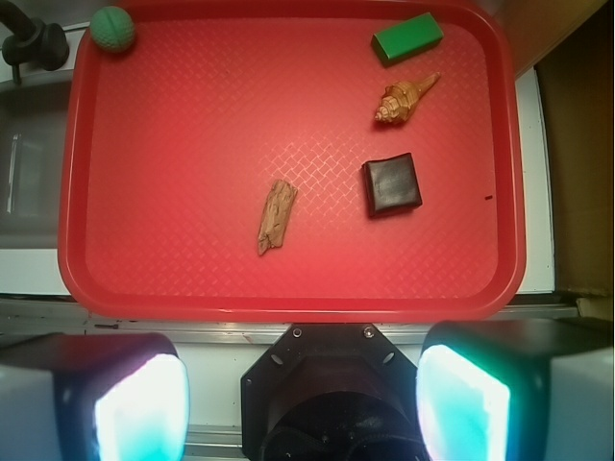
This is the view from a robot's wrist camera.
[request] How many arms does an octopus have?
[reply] An octopus has eight arms.
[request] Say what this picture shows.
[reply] It shows a red tray holding a few small objects, seen from above, with parts of a gripper at the bottom edge.
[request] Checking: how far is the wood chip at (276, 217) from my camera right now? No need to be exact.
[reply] 26 cm
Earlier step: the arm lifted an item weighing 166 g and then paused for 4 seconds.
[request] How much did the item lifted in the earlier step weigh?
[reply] 166 g
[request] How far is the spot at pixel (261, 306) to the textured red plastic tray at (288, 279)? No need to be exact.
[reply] 3 cm
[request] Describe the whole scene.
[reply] A red plastic tray with a textured surface holds a green ball, a green block, a shell, a dark brown block and a piece of wood. Dark gripper parts with bright glowing areas show along the bottom of the view. Around the tray are a grey basin and tap on the left and a brown surface on the right.
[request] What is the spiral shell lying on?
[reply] The spiral shell is lying on the red tray.
